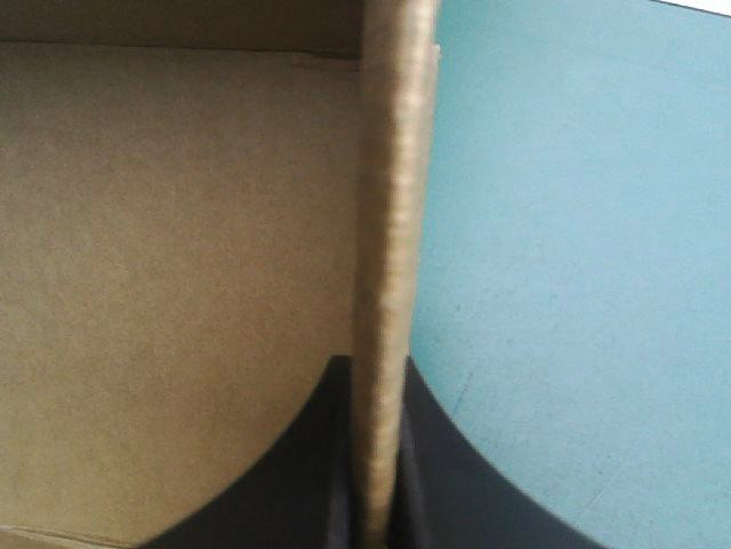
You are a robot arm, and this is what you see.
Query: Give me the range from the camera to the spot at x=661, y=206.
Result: 34.2 centimetres
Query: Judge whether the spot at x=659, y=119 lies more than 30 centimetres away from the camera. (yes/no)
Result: yes
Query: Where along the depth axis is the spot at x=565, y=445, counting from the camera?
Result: 30.3 centimetres
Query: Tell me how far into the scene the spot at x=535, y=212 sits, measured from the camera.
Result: 34.8 centimetres
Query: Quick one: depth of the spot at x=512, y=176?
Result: 35.8 centimetres
